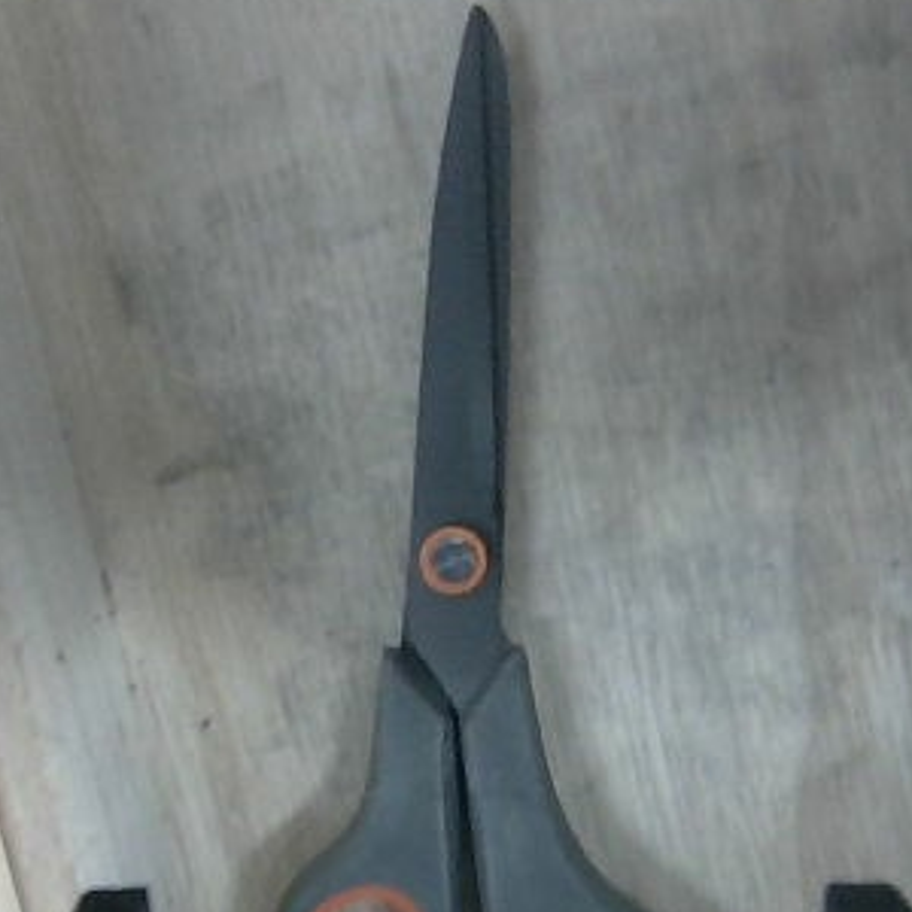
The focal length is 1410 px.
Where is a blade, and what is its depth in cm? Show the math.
Pixel: (463, 375)
Edges: (451, 694), (467, 25)
Apparent span = sqrt((467 - 451)^2 + (694 - 25)^2) = 669 px
True span ≈ 10.2 cm
Distance = focal length * true span / apparent span = 1410 * 10.2 / 669 = 21.5 cm
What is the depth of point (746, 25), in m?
0.213
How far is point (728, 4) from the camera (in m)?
0.213
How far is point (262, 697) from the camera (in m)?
0.231
